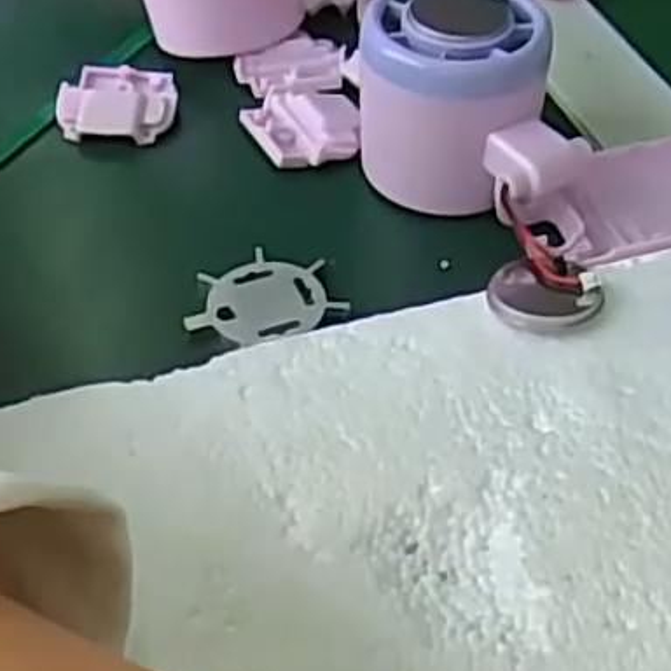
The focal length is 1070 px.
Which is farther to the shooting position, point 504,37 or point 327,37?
point 327,37

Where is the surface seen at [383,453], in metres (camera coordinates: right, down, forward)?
(0.011, 0.027, 0.250)

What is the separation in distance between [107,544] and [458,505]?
0.082 meters

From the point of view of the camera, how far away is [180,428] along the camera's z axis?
254mm

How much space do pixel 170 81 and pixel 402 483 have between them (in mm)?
182

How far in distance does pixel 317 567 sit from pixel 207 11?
0.892ft

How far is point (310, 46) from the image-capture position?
375mm

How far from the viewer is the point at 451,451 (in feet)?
0.822

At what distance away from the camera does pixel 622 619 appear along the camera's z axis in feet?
0.729

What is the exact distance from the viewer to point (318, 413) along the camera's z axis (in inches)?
10.21

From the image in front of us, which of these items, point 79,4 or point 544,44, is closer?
point 544,44

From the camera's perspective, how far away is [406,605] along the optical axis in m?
0.227

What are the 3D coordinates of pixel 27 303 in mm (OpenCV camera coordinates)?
(-121, -13, 433)

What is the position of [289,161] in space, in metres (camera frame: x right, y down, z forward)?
(-0.015, -0.055, 0.341)

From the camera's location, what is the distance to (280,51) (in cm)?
37.1

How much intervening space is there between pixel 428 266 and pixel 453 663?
0.435 feet

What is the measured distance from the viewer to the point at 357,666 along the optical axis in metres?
0.216

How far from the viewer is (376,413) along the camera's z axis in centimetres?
26.0

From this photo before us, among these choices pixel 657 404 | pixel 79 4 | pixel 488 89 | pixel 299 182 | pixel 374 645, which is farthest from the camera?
pixel 79 4

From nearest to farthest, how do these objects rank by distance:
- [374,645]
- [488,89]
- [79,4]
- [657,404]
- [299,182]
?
[374,645], [657,404], [488,89], [299,182], [79,4]

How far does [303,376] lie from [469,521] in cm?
5.7

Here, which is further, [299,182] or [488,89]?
[299,182]

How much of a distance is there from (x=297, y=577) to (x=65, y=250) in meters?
0.212
